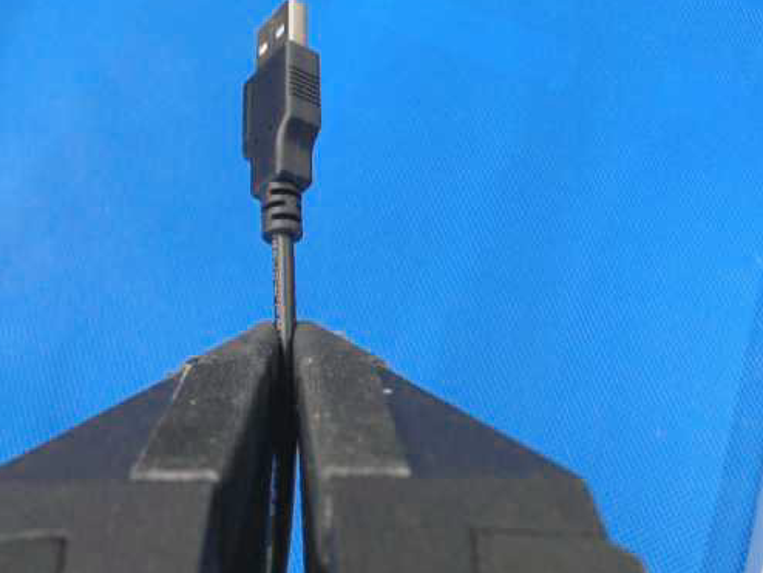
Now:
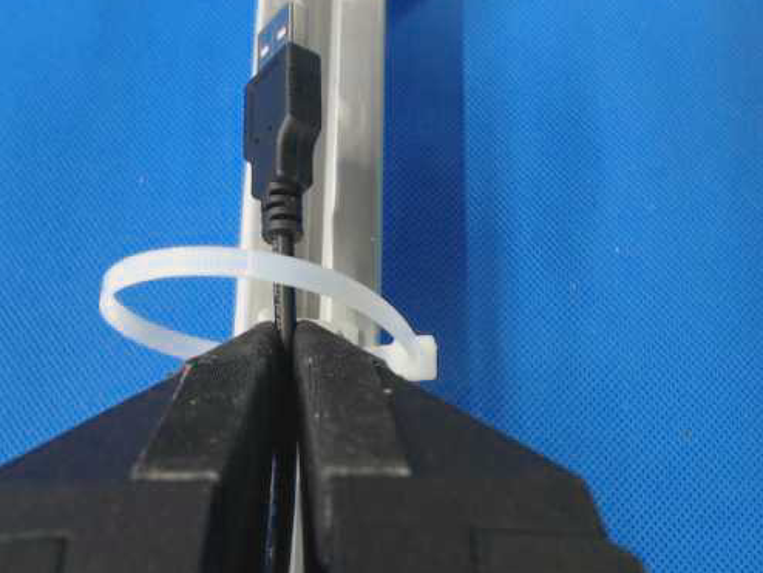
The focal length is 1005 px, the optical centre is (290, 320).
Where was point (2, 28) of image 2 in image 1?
[550, 227]
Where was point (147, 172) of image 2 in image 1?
[671, 423]
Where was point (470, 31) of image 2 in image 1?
out of view
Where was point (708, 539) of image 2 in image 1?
out of view
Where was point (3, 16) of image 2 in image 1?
[553, 215]
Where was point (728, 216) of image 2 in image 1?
out of view
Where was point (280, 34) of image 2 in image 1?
moved
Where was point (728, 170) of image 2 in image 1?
out of view
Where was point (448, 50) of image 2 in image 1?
out of view
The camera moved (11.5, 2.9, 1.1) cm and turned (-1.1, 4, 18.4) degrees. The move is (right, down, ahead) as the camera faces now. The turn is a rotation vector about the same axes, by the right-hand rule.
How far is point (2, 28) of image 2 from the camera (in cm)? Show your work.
Match in image 1: (550, 227)
Lens distortion: small
Without the rotation = (550, 227) rotated by (1.1, -4, -18.4) degrees = (433, 144)
Parallax in x = 433 - 2 = 431 px
Pixels from centre = 433 - 290 = 143 px
Depth = (focal length * move right - pixels from centre * move ahead) / parallax = (1005 * 11.5 - 143 * 1.1) / 431 = (11557.5 - 157.3) / 431 = 11400.2 / 431 = 26.5 cm
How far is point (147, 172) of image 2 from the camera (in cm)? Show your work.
Match in image 1: (671, 423)
Lens distortion: small
Without the rotation = (671, 423) rotated by (1.1, -4, -18.4) degrees = (603, 290)
Parallax in x = 603 - 147 = 456 px
Pixels from centre = 603 - 290 = 313 px
Depth = (focal length * move right - pixels from centre * move ahead) / parallax = (1005 * 11.5 - 313 * 1.1) / 456 = (11557.5 - 344.3) / 456 = 11213.2 / 456 = 24.6 cm
